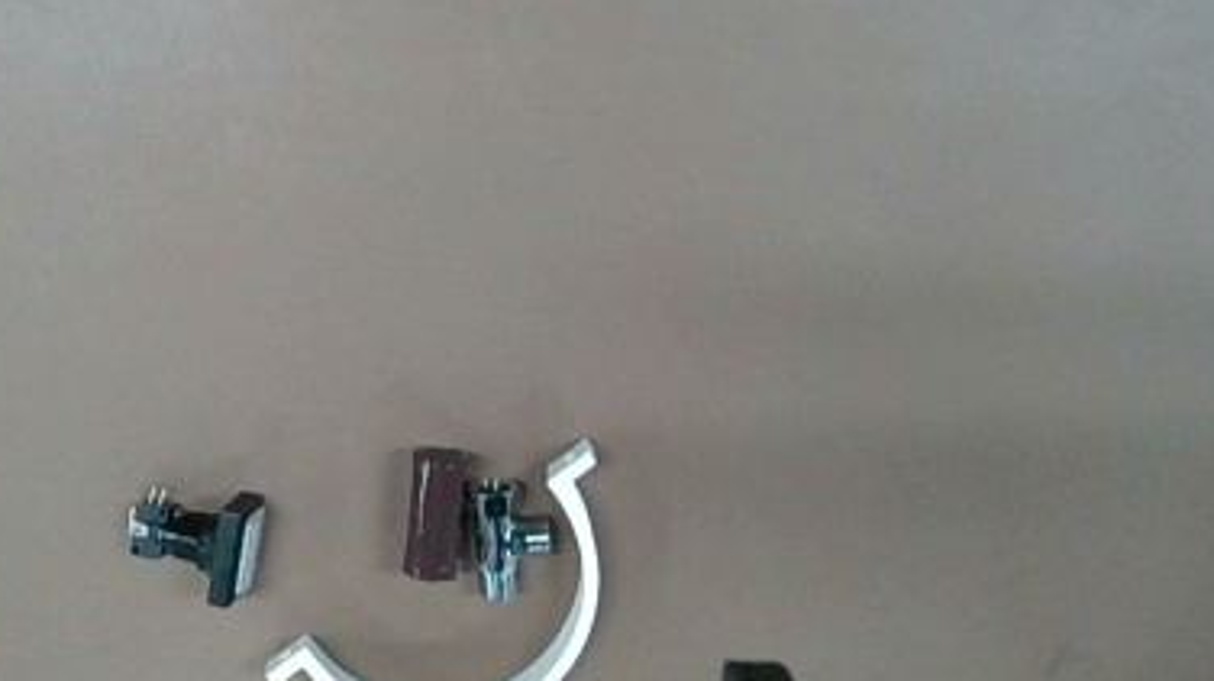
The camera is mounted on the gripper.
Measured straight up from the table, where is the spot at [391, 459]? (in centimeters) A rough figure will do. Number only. 0
